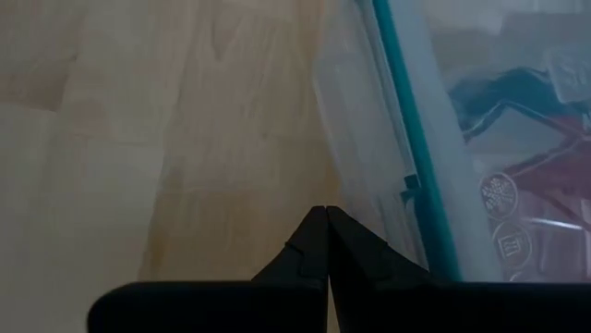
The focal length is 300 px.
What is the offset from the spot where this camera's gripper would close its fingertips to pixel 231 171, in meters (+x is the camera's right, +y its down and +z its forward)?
(-0.041, -0.017, 0.026)

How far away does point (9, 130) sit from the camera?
109 millimetres

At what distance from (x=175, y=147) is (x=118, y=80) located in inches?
1.36

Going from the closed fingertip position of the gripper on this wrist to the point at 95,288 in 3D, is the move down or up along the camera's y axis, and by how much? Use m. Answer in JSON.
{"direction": "down", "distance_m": 0.027}

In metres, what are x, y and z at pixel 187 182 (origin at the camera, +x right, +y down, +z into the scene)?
(-0.047, 0.006, 0.128)

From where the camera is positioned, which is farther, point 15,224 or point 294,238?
point 15,224

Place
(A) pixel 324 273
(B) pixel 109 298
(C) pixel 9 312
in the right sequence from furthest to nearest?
(C) pixel 9 312 → (A) pixel 324 273 → (B) pixel 109 298

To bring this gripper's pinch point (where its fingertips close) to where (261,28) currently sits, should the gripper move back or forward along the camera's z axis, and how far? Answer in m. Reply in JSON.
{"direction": "forward", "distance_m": 0.034}

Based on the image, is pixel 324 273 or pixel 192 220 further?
pixel 192 220

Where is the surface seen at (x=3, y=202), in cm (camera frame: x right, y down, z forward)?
(-10.5, 1.2, 10.6)

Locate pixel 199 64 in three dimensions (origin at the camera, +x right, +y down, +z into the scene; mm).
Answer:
(-44, -46, 132)

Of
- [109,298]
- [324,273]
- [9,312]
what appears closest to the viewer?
[109,298]

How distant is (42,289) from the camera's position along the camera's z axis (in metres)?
0.108

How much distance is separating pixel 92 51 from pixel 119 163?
46 millimetres

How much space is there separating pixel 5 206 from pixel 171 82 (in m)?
0.074

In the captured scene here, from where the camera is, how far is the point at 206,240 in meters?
0.129

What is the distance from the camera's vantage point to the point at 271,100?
0.470ft

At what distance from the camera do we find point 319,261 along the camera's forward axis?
6.6cm

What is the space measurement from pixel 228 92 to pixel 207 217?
0.187ft

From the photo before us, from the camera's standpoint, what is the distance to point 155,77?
126 mm

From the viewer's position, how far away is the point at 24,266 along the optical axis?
0.106 m

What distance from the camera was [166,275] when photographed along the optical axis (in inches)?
4.79

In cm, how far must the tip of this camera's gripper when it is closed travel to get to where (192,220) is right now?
5.9

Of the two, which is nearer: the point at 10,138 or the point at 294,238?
the point at 294,238

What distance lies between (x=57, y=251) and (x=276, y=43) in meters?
0.126

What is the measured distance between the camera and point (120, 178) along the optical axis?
12.0cm

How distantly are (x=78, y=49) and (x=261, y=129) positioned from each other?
0.261 feet
